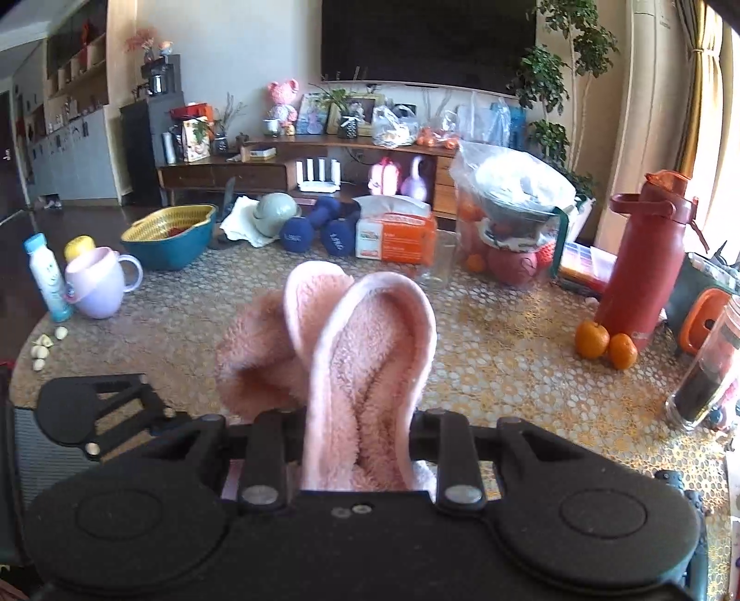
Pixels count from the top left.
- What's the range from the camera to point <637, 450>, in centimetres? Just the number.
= 27.0
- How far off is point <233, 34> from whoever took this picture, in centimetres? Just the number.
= 162.5
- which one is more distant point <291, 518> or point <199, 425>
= point <199, 425>
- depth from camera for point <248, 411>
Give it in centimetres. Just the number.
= 12.2
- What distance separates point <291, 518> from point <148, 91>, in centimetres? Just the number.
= 295.7
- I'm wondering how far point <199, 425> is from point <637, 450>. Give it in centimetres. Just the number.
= 41.3
